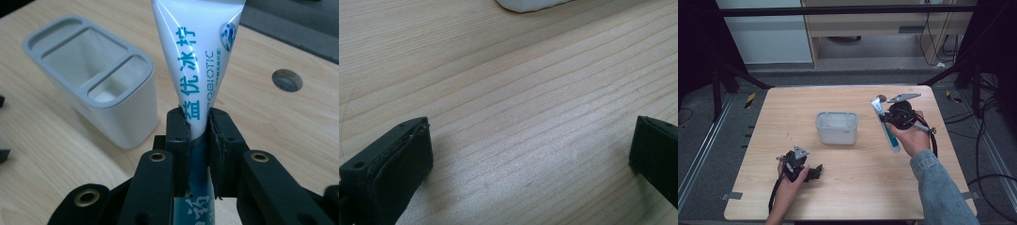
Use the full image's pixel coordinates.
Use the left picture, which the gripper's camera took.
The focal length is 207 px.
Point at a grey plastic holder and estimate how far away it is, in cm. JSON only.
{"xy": [96, 78], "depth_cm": 19.4}
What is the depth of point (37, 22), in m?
0.426
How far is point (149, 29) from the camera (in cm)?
40.9
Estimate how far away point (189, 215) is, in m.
0.097
